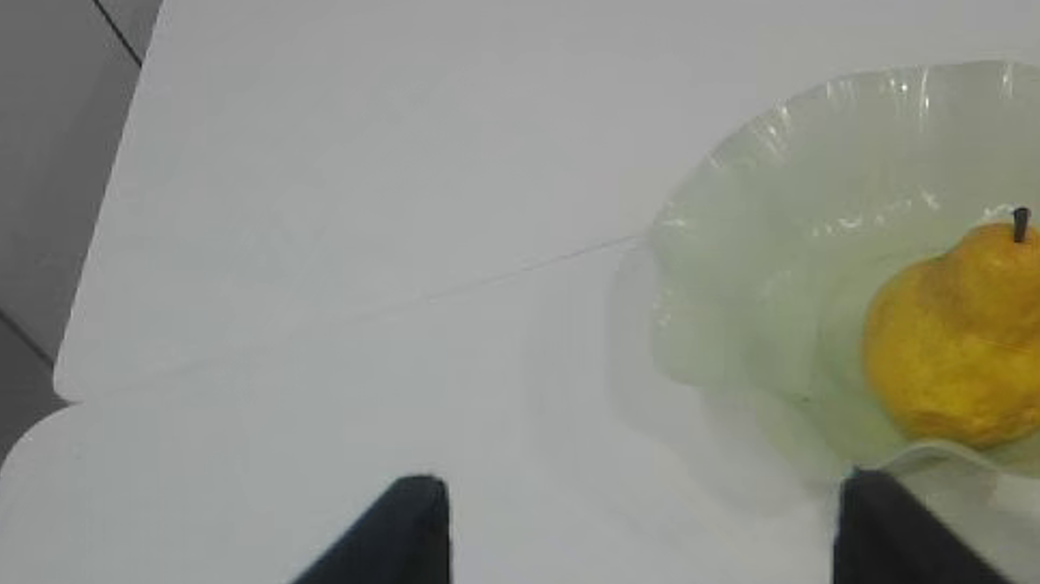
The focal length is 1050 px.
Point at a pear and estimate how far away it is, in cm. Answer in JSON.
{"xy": [974, 338], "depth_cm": 35.1}
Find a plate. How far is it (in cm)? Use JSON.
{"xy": [791, 220], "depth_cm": 47.1}
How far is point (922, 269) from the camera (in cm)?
37.6
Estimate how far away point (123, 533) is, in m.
0.466
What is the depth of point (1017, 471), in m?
0.349
